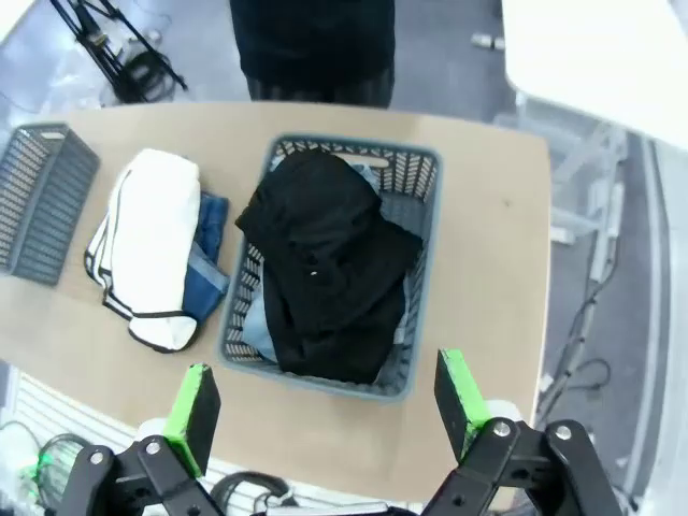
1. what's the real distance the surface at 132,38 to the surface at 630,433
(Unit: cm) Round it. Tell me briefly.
Somewhere around 351 cm.
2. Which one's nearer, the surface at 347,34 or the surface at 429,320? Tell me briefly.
The surface at 429,320, I think.
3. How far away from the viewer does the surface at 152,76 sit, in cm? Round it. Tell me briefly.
About 186 cm from the camera.
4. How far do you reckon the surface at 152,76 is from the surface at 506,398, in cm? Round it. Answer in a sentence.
They're about 229 cm apart.
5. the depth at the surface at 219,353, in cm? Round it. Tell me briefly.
Close to 41 cm.
